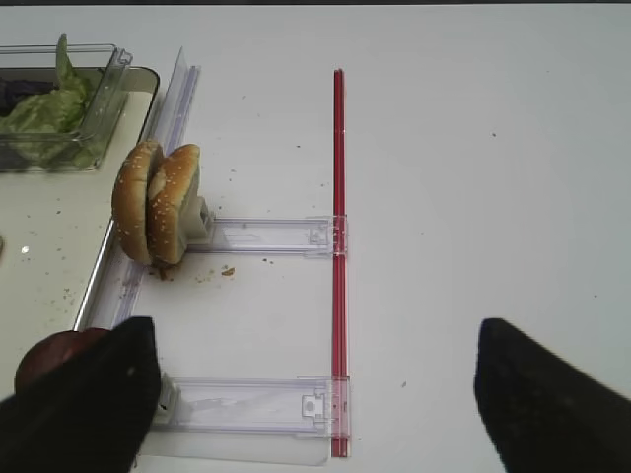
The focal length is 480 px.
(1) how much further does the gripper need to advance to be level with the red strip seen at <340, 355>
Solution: 18.8 centimetres ahead.
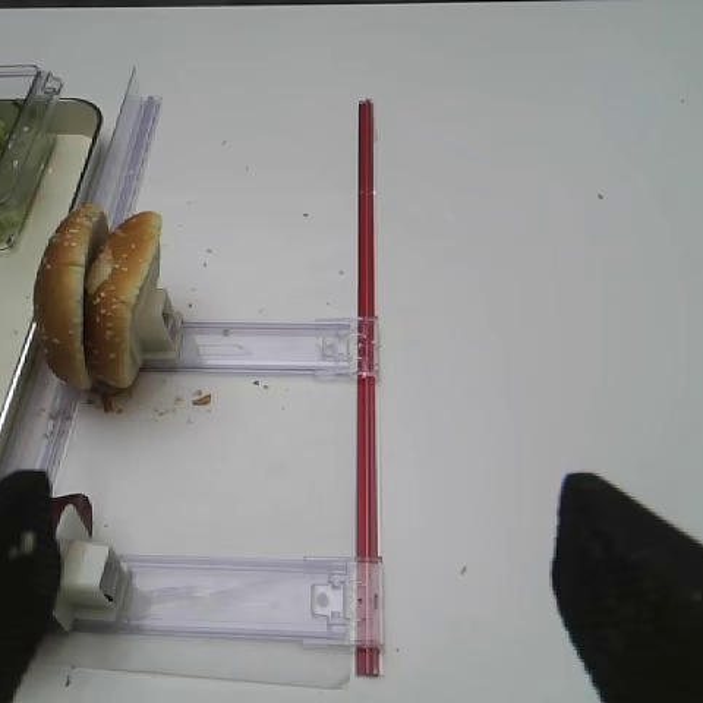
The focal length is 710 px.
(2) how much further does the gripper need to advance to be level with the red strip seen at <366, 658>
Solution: 13.7 centimetres ahead.
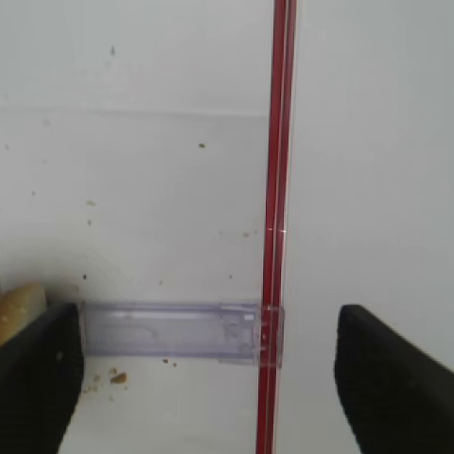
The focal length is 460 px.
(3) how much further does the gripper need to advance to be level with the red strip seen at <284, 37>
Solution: 14.4 centimetres ahead.
